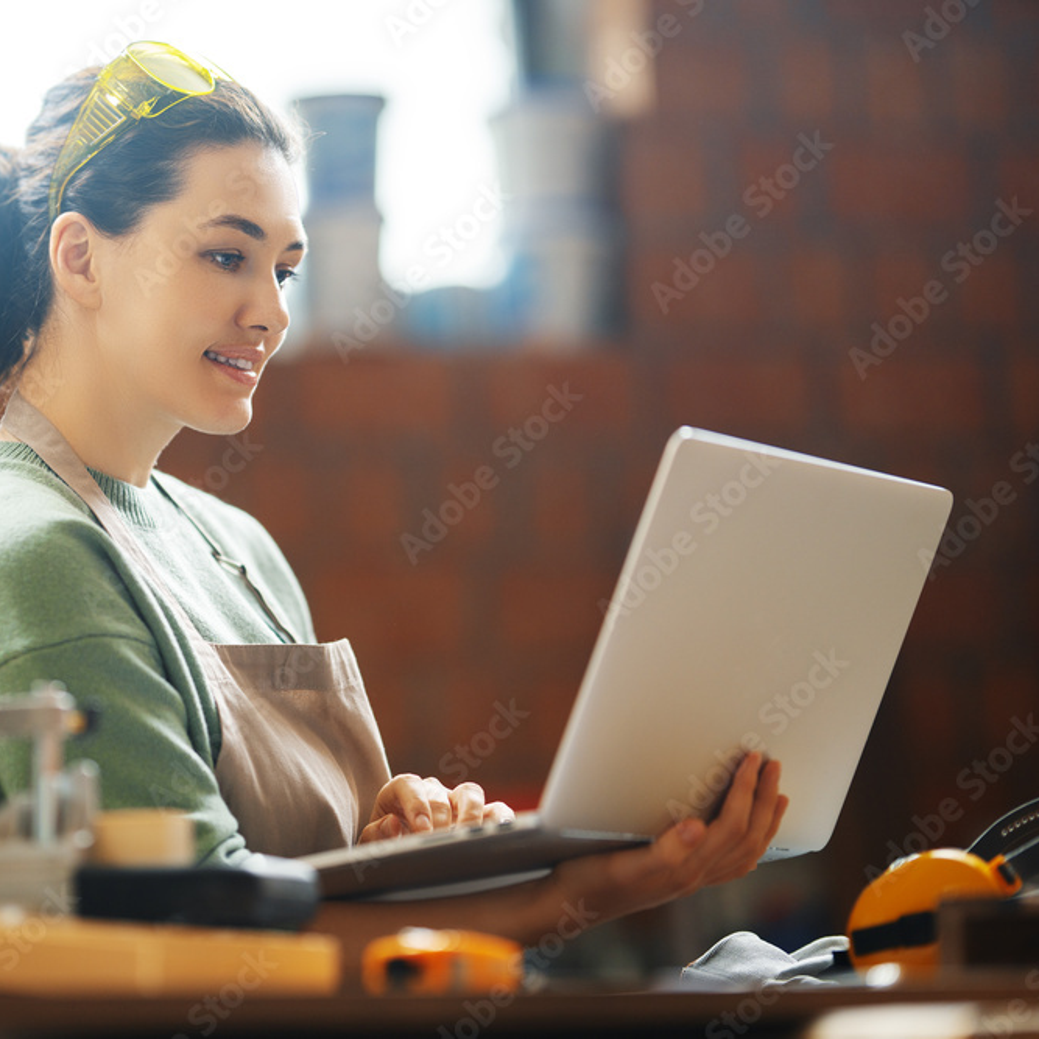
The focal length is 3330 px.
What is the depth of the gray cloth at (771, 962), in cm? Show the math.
Opposite edges: (683, 968), (832, 968)
True span ≈ 8.6 cm
Span in pixels = 832 − 683 = 149 px
Depth = focal length × true span / span in pixels = 3330 × 8.6 / 149 = 192.2 cm
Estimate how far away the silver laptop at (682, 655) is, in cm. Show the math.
Opposite edges: (740, 438), (344, 900)
True span ≈ 32.5 cm
Span in pixels = √((740 − 344)² + (900 − 438)²) = 608 px
Depth = focal length × true span / span in pixels = 3330 × 32.5 / 608 = 178.0 cm
